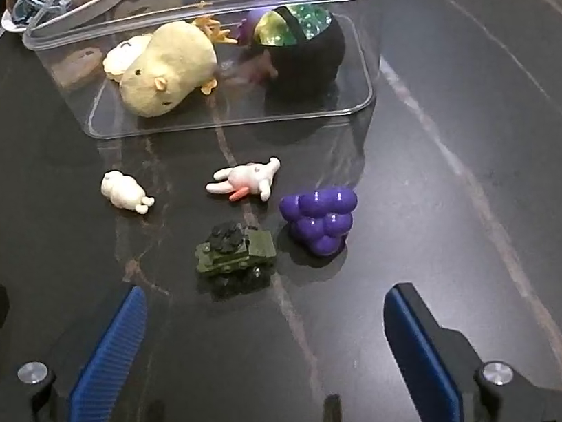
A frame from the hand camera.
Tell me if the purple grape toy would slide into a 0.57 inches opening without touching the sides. Nope
